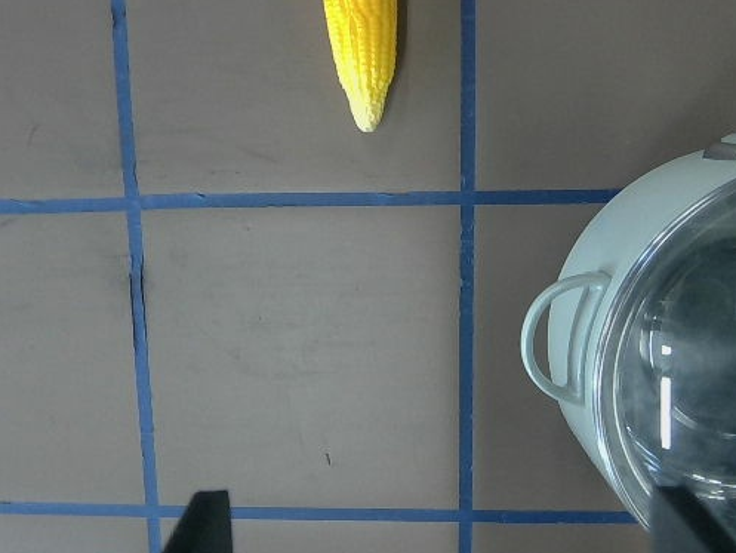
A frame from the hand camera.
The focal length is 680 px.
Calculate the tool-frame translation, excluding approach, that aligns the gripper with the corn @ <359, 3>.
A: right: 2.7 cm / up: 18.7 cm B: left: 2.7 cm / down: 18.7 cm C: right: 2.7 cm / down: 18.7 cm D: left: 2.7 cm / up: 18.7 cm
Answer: D
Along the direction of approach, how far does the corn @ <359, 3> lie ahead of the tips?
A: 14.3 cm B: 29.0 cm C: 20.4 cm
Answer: B
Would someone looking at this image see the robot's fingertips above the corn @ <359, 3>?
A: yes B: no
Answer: B
